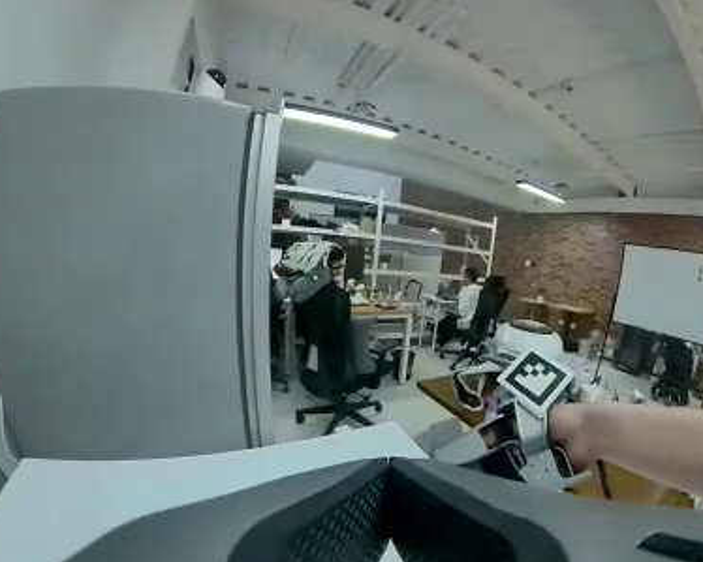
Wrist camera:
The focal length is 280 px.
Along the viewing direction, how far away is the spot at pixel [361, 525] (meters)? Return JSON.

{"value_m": 0.073}

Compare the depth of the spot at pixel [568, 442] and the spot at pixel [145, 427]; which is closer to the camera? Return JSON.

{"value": "spot at pixel [568, 442]"}

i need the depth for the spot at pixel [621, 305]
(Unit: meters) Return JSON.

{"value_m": 2.714}

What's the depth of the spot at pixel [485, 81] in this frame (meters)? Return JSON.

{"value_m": 2.086}

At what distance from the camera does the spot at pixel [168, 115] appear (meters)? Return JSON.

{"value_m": 0.450}

